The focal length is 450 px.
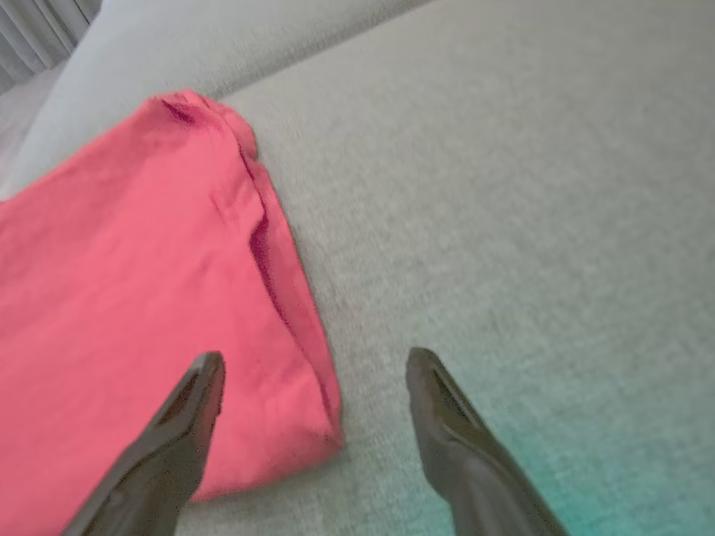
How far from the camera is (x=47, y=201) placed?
21.7cm

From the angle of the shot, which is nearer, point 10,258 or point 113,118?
point 10,258

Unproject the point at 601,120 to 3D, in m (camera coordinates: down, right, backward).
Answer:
(-0.052, 0.087, -0.178)

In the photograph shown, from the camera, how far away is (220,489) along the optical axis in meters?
0.10

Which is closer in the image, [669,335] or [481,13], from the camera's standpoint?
[669,335]

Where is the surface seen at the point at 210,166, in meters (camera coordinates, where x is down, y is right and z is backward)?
(-0.049, -0.071, -0.219)

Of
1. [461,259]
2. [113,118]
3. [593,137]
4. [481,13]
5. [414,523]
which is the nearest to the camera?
[414,523]

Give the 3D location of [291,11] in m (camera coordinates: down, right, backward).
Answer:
(-0.275, -0.073, -0.514)

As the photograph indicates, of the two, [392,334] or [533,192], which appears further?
[533,192]

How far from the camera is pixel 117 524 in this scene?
5.9 cm

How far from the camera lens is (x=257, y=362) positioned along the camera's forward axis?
12.5 cm

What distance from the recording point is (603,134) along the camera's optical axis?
0.17 m

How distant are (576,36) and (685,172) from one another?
0.375 ft

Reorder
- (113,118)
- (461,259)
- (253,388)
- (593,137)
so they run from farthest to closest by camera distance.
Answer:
1. (113,118)
2. (593,137)
3. (461,259)
4. (253,388)

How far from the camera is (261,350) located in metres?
0.13

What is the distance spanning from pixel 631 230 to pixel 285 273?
0.10 metres

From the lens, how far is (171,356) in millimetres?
140

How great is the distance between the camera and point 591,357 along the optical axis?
0.11 metres

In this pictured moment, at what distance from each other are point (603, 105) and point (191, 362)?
0.579 feet

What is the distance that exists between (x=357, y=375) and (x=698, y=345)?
8.1 cm

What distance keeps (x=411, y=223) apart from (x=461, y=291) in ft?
0.12

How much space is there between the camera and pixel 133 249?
191 millimetres

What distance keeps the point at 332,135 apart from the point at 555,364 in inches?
5.97
